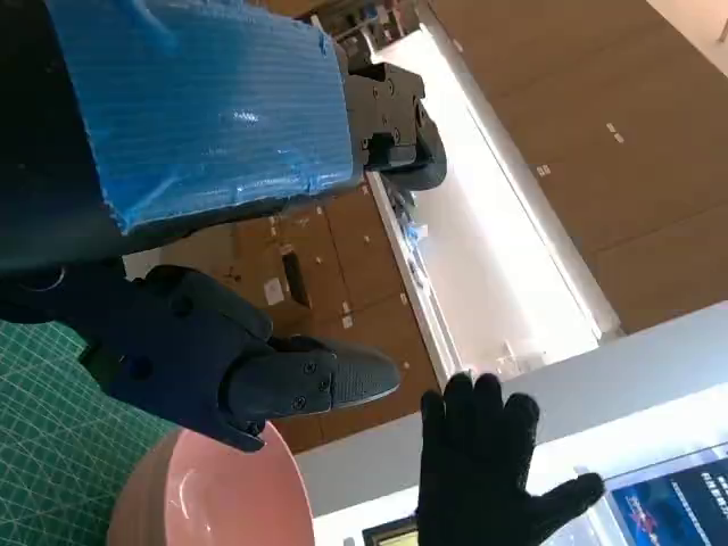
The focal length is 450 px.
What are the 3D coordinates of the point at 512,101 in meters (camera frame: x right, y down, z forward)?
(0.727, -0.844, 2.150)

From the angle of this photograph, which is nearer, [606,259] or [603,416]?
[603,416]

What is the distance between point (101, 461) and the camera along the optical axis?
337mm

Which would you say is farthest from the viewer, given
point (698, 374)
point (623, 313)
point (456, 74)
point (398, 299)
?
point (456, 74)

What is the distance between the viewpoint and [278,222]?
2.331 m

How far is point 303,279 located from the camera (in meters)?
2.112

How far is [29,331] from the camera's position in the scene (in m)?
0.332

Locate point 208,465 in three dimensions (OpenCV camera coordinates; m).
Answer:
(-0.122, 0.151, 0.353)

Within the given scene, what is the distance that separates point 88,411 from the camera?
34.2 cm

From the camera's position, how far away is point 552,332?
188.8cm

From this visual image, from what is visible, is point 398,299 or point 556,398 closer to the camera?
point 556,398

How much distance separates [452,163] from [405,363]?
4.263 ft

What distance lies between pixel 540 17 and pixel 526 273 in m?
1.418

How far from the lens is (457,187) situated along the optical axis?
244.7 centimetres

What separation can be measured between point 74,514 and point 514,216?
2199 millimetres

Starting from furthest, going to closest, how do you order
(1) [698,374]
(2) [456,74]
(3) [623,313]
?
(2) [456,74] > (3) [623,313] > (1) [698,374]

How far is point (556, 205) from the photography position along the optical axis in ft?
5.929

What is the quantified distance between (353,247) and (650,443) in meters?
1.409

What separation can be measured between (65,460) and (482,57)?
8.493ft

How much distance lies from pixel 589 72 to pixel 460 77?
697 millimetres

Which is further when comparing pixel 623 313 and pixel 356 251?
pixel 356 251

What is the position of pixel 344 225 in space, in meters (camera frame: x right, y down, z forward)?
(-0.090, -0.244, 2.180)

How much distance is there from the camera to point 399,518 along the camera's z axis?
3.388 ft
